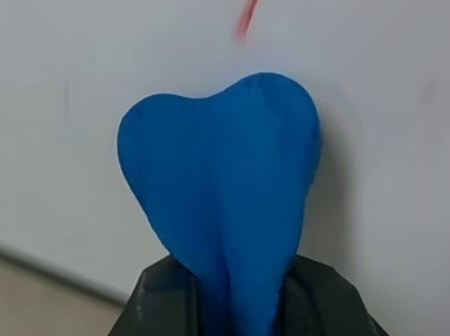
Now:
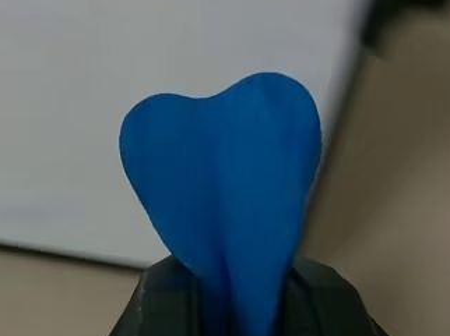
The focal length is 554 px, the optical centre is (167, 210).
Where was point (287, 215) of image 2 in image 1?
on the gripper
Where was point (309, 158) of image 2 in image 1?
on the gripper
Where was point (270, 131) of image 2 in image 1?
moved
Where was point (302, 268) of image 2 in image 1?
on the gripper
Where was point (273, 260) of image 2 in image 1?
on the gripper
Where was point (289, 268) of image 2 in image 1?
on the gripper
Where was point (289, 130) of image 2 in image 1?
on the gripper
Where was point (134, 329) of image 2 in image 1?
on the gripper
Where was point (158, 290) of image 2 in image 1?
on the gripper
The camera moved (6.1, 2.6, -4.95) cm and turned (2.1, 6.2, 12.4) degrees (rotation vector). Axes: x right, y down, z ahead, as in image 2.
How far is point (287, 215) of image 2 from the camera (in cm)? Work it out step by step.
In image 1: it moves with the camera, so can't triangulate
Estimated depth ≈ 8.2 cm
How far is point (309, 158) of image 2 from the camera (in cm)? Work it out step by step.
In image 1: it moves with the camera, so can't triangulate
Estimated depth ≈ 8.6 cm
